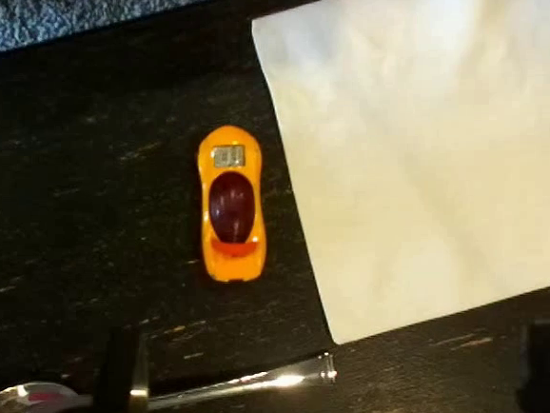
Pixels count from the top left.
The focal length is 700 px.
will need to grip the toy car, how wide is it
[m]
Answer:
0.029 m
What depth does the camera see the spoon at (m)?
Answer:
0.358 m
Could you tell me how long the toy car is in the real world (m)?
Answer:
0.074 m
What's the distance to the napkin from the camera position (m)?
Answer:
0.344 m
